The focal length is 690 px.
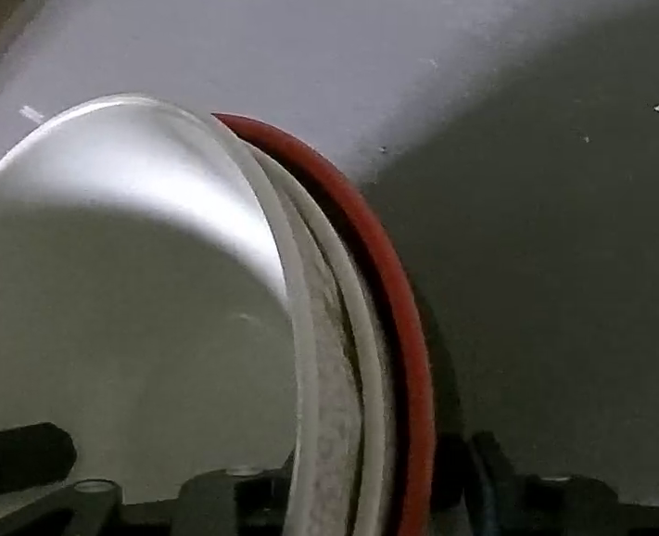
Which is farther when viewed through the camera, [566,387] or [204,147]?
[566,387]

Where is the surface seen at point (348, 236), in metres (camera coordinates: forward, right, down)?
(0.124, 0.003, -0.006)

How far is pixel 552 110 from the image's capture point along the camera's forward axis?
0.213m

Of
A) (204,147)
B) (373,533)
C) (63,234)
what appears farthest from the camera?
(63,234)

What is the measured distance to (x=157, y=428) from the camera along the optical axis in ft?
0.627

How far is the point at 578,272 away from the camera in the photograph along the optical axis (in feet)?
0.642

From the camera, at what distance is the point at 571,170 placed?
205 millimetres

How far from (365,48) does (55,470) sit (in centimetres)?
18.6

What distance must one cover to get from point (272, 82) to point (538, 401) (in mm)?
165

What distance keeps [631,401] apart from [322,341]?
0.119 meters

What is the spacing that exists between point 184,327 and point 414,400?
0.325 feet

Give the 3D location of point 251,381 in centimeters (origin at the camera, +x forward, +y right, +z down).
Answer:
(18.2, -2.1, 3.0)

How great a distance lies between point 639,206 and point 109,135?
5.87 inches

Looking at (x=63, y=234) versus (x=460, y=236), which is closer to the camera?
(x=63, y=234)

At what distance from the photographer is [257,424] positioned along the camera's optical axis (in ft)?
0.586

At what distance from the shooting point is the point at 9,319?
177 millimetres

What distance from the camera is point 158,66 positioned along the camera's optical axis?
0.316 m

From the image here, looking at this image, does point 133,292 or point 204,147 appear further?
point 133,292

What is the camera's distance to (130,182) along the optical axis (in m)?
0.166

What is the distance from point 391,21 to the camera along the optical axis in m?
0.256

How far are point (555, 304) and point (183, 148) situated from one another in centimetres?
11.7

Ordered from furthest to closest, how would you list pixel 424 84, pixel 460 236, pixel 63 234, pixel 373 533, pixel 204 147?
pixel 424 84, pixel 460 236, pixel 63 234, pixel 204 147, pixel 373 533

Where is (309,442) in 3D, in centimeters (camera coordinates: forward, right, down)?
(9.2, -0.3, 2.4)
